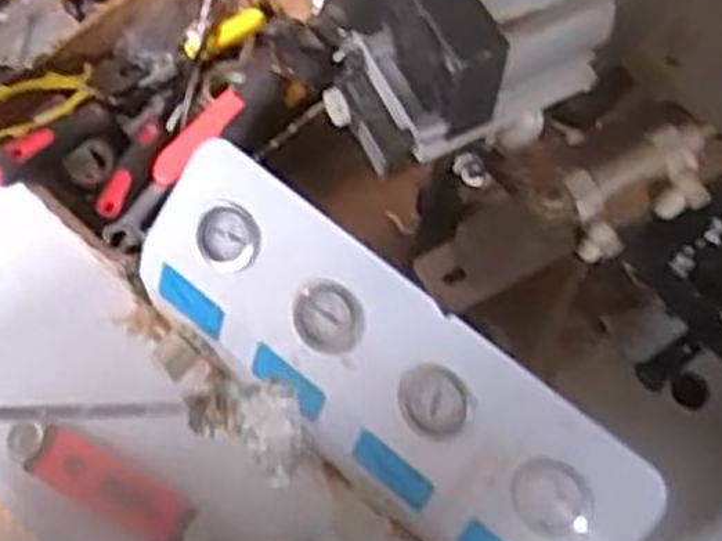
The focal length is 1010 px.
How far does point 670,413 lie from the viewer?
797mm

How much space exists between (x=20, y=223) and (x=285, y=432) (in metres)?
0.465

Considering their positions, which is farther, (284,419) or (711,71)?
(711,71)

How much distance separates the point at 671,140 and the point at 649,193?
0.033 metres

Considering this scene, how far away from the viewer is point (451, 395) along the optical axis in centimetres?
64.5

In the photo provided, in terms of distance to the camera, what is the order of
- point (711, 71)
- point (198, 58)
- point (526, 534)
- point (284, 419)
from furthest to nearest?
point (198, 58)
point (526, 534)
point (711, 71)
point (284, 419)

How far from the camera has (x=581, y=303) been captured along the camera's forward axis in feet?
2.734

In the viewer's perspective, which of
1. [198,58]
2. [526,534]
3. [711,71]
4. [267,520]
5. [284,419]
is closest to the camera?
[284,419]

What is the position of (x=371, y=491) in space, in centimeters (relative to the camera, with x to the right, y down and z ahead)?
(0.6, 15.1, 71.1)

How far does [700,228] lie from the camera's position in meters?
0.791

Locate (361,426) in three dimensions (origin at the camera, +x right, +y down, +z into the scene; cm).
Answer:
(0.0, 10.1, 67.1)

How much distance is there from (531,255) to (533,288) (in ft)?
1.002

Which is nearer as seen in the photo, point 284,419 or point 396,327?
point 284,419

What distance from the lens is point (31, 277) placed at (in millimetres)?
827

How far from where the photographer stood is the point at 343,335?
2.180 ft

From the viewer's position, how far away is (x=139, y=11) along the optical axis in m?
0.851

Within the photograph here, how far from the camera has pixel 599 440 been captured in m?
0.616

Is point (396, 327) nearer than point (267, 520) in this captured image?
Yes

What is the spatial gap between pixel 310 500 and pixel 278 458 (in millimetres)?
322

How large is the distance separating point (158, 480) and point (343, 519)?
0.141 m

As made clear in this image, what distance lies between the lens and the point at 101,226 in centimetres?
78.5

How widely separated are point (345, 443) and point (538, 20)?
1.083 feet

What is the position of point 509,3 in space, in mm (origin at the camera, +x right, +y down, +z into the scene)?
(72, -129, 482)
